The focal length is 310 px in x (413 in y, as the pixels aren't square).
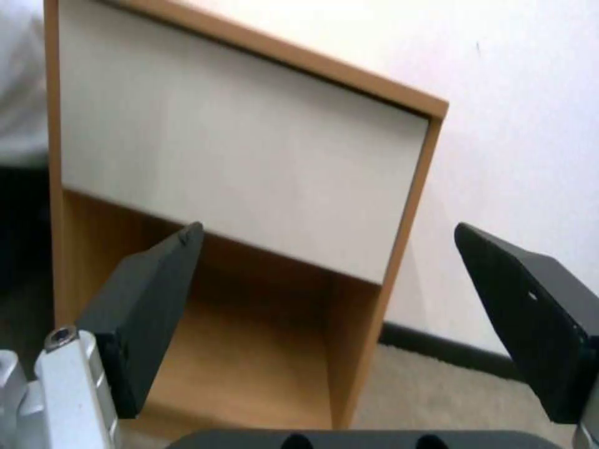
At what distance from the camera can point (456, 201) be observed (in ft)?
2.224

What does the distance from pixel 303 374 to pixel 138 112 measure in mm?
403

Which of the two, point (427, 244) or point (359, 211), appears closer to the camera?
point (359, 211)

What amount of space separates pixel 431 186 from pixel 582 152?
0.319 meters

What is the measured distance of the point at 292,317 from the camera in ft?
2.110

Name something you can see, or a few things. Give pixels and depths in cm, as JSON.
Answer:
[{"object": "table", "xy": [244, 181], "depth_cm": 31.8}]

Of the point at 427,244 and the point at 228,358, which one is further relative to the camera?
the point at 427,244

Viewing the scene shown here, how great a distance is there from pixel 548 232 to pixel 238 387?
2.378ft

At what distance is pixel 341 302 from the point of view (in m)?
0.536

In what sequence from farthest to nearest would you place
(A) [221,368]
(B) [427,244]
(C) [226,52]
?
(B) [427,244], (A) [221,368], (C) [226,52]

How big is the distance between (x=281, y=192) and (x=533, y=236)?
67.8 cm

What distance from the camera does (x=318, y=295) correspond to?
27.77 inches

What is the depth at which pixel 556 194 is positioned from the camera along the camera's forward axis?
26.49 inches

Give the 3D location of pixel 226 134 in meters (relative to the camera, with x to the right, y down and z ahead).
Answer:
(-0.073, -0.067, 0.303)

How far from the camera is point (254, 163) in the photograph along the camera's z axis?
0.312 metres

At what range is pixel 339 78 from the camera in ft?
0.902

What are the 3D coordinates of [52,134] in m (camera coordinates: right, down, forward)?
(-0.253, -0.069, 0.309)

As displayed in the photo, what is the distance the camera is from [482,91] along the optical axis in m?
0.611
